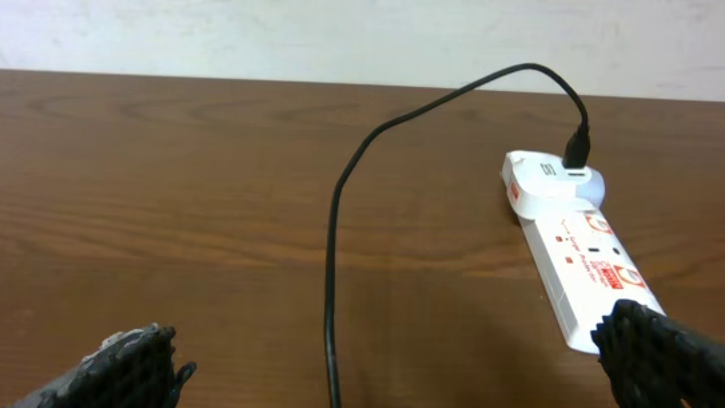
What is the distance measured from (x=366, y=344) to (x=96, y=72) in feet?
1.89

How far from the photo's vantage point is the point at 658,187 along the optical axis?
16.17 inches

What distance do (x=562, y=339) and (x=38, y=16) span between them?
71.1cm

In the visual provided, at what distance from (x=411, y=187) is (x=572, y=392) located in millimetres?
214

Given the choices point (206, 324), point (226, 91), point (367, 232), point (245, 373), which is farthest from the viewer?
point (226, 91)

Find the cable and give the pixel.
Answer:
(330, 305)

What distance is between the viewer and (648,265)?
1.076ft

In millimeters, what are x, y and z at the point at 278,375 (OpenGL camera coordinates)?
(-49, -100, -255)

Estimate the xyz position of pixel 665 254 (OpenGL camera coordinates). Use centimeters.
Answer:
(24.1, -4.0, -33.6)

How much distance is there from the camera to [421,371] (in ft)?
0.84

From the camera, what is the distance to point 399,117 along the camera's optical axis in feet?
1.69

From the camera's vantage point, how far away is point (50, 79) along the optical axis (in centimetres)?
58.9

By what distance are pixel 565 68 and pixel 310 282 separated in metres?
0.46

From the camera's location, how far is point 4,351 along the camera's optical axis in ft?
0.88

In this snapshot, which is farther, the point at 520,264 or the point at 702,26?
the point at 702,26

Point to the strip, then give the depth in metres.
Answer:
(588, 266), 0.283 metres

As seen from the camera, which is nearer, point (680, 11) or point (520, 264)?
point (520, 264)

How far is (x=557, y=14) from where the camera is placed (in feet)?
1.72

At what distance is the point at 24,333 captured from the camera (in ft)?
0.91
